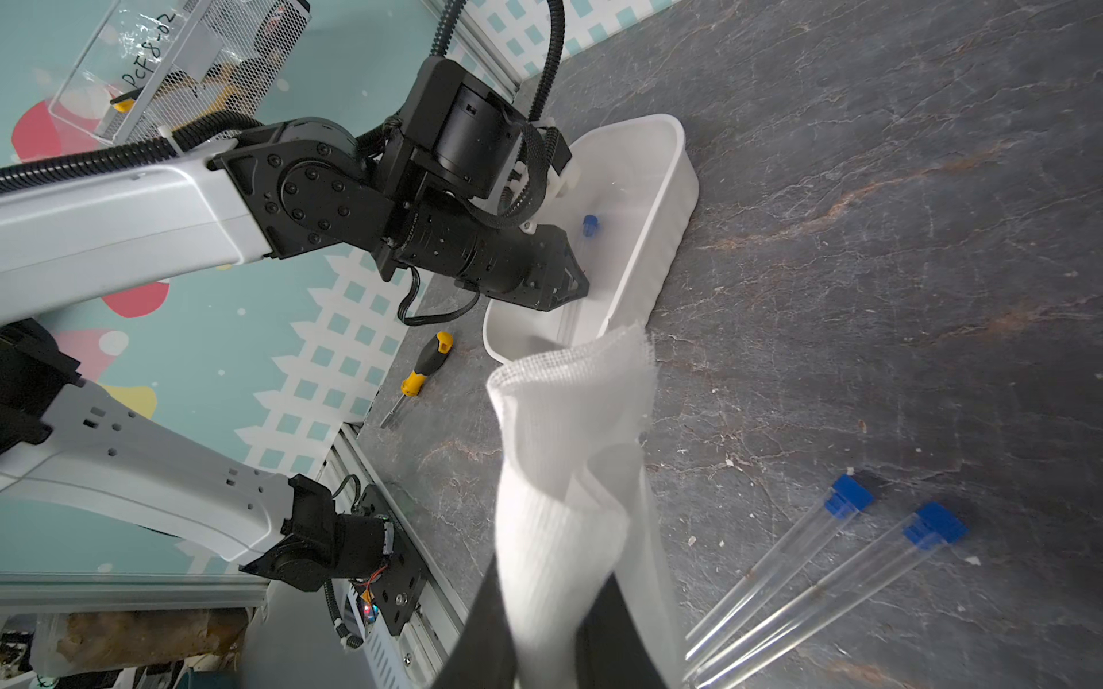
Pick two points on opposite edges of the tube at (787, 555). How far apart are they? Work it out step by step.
Physical size ~ 13.9 cm
Opposite edges: (686, 653), (860, 485)
Size in the image = sqrt((860 - 686)**2 + (653 - 485)**2) = 242 px
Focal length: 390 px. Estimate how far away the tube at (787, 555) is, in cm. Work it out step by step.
Depth = focal length * physical size / size in the image = 390 * 13.9 / 242 = 22.4 cm
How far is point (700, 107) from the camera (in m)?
0.407
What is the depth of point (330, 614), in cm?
49.7
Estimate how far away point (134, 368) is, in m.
0.541
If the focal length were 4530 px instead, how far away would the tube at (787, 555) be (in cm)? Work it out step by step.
Depth = focal length * physical size / size in the image = 4530 * 13.9 / 242 = 260.2 cm
